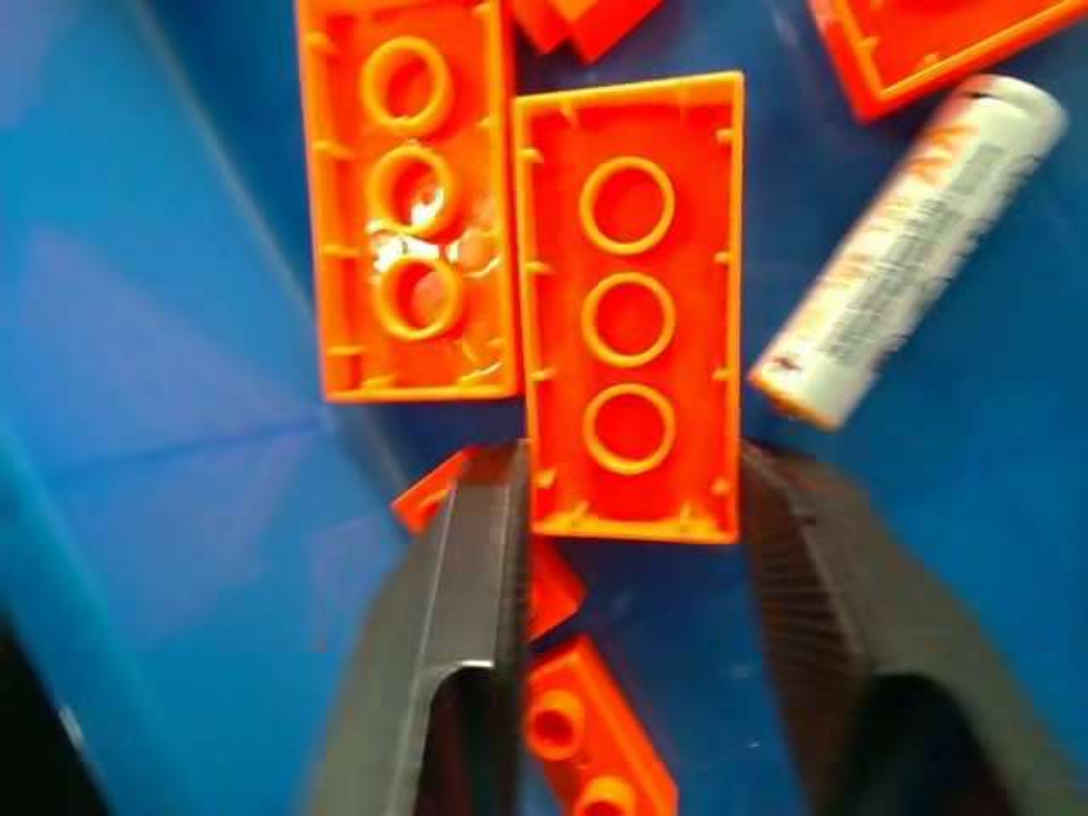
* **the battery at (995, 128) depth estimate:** 8 centimeters
